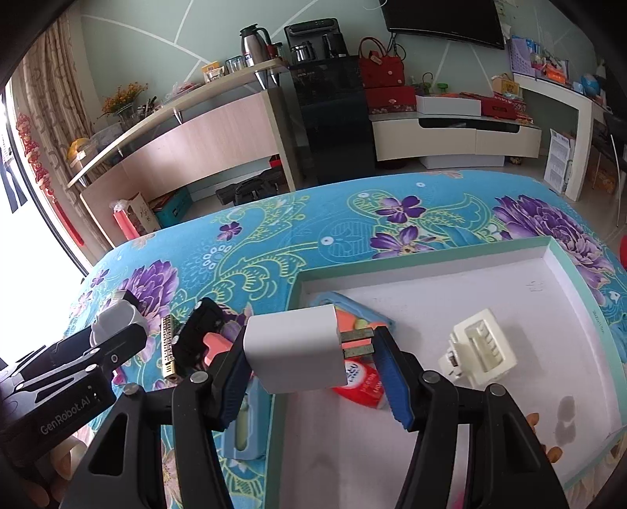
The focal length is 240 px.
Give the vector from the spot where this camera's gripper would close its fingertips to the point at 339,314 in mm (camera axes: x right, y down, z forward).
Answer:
(21, -1, 58)

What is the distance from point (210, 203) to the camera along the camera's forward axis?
5.077 feet

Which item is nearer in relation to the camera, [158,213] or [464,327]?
[464,327]

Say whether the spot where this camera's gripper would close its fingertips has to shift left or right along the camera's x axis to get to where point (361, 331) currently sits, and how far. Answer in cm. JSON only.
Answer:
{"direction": "right", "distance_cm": 2.3}

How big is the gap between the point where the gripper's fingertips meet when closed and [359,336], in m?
0.03

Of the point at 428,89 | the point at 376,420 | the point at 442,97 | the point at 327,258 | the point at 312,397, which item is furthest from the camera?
the point at 428,89

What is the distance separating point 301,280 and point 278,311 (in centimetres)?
4.0

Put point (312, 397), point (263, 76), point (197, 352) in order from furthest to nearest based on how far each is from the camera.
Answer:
point (263, 76), point (197, 352), point (312, 397)

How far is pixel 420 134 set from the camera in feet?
3.43

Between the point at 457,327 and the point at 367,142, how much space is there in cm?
117.6

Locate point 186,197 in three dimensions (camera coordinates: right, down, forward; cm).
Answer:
(-95.1, -54.4, 157.5)

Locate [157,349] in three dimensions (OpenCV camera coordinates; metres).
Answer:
(-0.181, 0.093, 0.226)

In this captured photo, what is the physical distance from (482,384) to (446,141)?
1379 mm

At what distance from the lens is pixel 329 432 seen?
0.14 meters

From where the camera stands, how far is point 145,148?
1149 mm

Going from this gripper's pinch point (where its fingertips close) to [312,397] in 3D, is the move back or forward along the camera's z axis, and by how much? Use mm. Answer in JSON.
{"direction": "forward", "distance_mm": 32}

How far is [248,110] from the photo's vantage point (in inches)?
42.67

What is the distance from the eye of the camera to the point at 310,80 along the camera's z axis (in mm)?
852

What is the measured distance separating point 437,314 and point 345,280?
0.295 ft

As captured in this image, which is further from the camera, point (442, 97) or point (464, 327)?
point (442, 97)

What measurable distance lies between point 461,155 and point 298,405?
1.57 m

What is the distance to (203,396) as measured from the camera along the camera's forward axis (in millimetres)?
68

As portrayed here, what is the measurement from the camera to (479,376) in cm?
12.1

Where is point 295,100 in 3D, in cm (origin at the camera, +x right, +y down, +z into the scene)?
(-9.6, -95.8, 111.1)

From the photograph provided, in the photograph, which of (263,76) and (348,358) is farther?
(263,76)

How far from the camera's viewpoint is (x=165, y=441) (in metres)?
0.15

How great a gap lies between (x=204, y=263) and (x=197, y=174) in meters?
1.34
